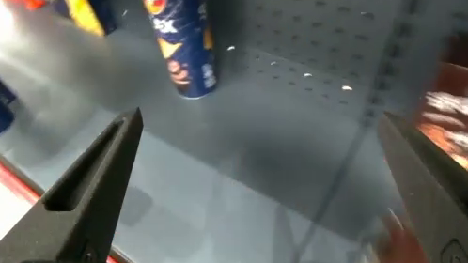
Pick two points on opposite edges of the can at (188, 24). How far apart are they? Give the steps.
Real size: about 6.2 cm
Opposite edges: (155, 30), (207, 21)
Size in pixels = sqrt((207 - 155)^2 + (30 - 21)^2) = 53 px
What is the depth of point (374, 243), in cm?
30.8
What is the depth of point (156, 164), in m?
0.386
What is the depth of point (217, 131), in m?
0.409
